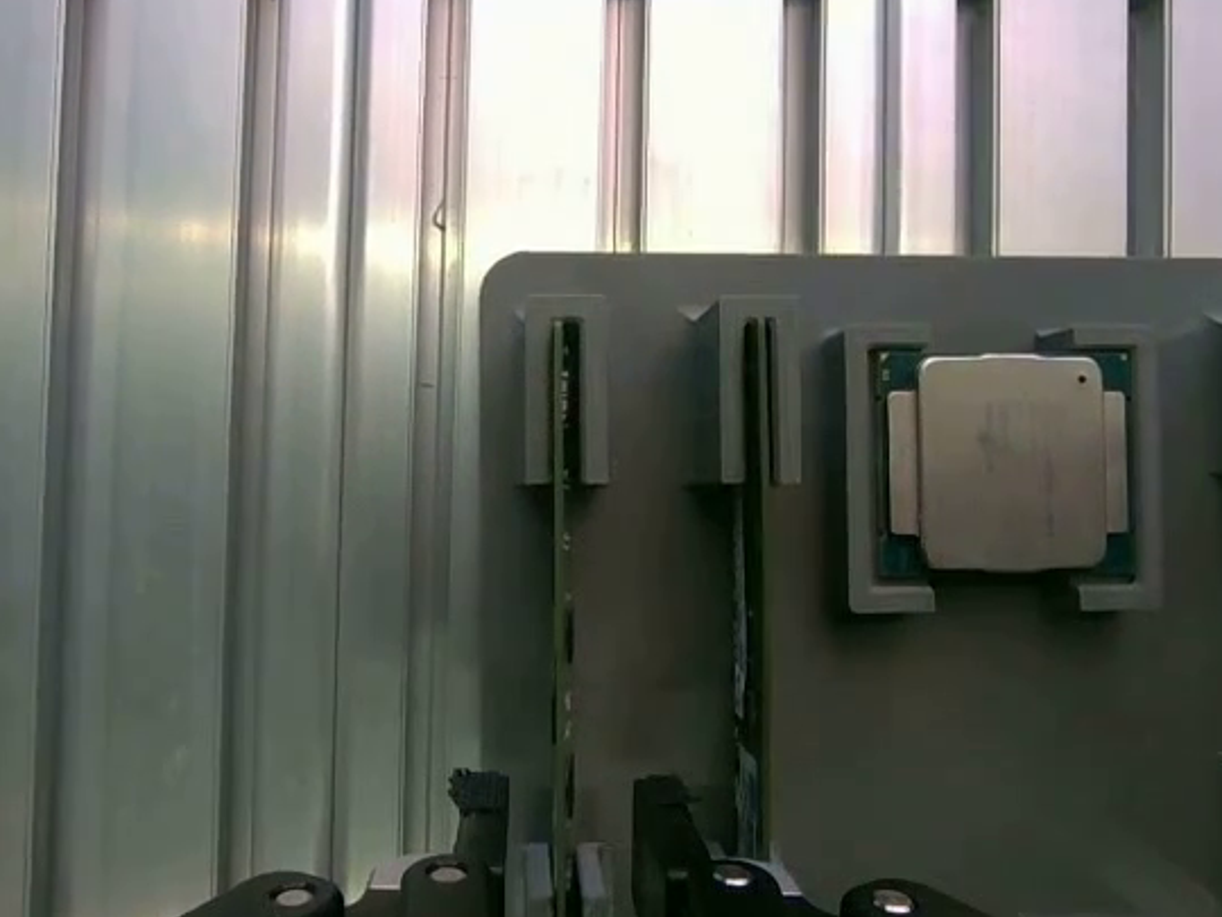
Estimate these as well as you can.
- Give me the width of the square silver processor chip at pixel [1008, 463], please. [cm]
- 3.8 cm
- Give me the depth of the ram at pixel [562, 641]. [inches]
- 6.7 in
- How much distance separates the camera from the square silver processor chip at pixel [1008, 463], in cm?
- 17.5 cm
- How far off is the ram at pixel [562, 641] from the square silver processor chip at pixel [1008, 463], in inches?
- 3.7 in
